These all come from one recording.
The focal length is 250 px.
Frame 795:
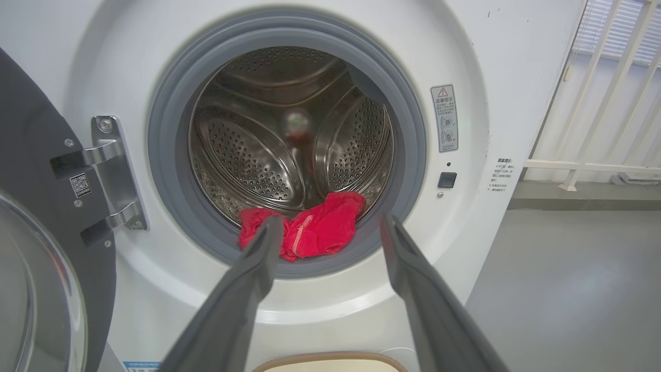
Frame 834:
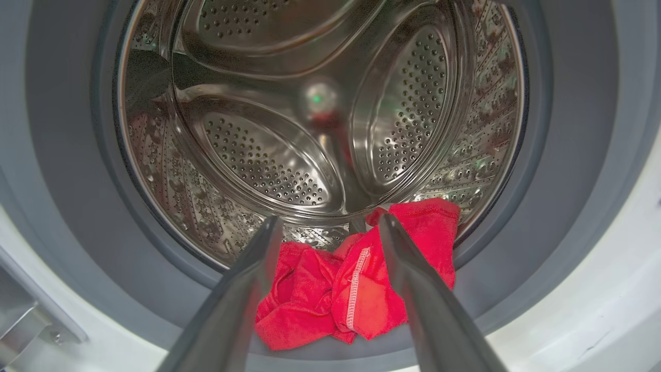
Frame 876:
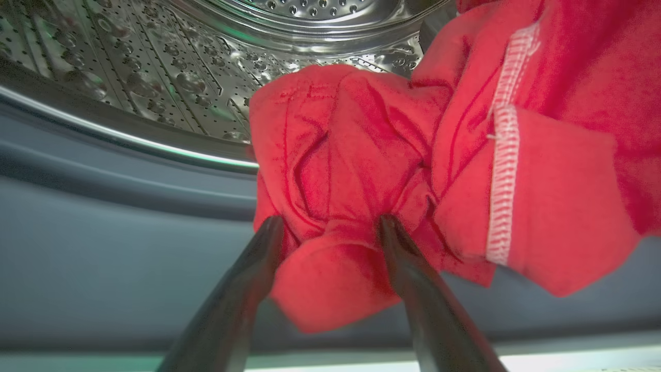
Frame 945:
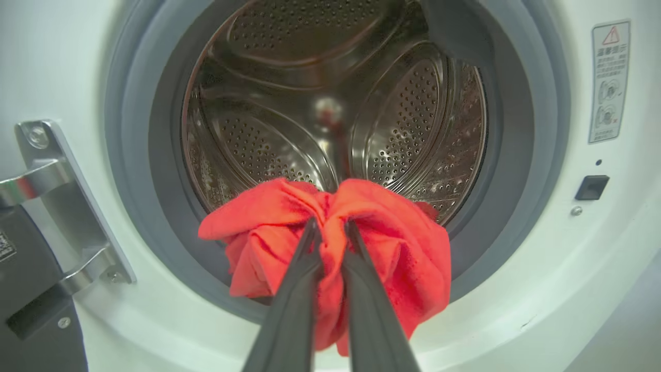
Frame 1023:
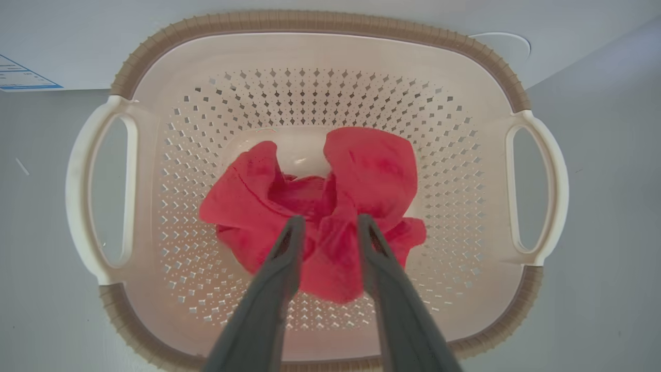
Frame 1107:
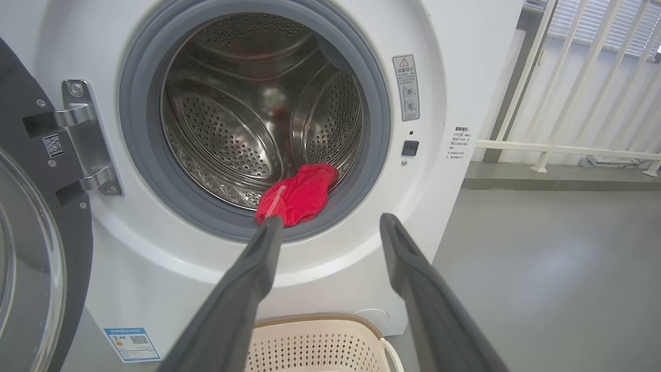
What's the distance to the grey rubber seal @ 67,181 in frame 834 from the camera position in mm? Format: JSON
{"estimate_mm": 156}
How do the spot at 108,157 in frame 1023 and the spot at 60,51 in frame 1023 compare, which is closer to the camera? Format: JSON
{"estimate": "spot at 60,51 in frame 1023"}
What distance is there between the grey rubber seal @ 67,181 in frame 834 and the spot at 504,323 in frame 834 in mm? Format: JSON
{"estimate_mm": 329}
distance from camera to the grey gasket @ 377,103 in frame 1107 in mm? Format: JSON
{"estimate_mm": 318}
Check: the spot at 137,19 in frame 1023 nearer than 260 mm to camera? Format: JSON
{"estimate": true}
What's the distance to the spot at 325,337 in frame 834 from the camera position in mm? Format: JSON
{"estimate_mm": 221}
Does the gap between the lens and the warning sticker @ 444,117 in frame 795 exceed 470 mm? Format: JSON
{"estimate": false}
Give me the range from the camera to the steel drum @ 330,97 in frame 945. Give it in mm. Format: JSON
{"estimate_mm": 490}
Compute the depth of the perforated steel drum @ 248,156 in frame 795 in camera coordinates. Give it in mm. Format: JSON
{"estimate_mm": 659}
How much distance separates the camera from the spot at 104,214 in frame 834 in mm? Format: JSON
{"estimate_mm": 189}
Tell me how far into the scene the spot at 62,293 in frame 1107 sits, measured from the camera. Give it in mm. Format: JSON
{"estimate_mm": 246}
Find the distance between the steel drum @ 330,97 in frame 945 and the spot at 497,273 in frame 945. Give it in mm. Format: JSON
{"estimate_mm": 403}
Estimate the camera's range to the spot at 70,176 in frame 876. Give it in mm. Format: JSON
{"estimate_mm": 119}
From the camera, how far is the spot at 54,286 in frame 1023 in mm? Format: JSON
{"estimate_mm": 245}
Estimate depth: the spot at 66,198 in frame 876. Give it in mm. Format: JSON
{"estimate_mm": 113}
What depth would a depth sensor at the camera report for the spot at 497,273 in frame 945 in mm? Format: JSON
{"estimate_mm": 238}
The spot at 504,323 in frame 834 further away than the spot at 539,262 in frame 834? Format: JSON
{"estimate": true}
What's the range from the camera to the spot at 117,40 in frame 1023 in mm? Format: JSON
{"estimate_mm": 172}
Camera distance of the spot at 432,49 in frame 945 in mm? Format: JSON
{"estimate_mm": 433}
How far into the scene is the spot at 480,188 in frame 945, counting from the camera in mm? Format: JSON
{"estimate_mm": 240}
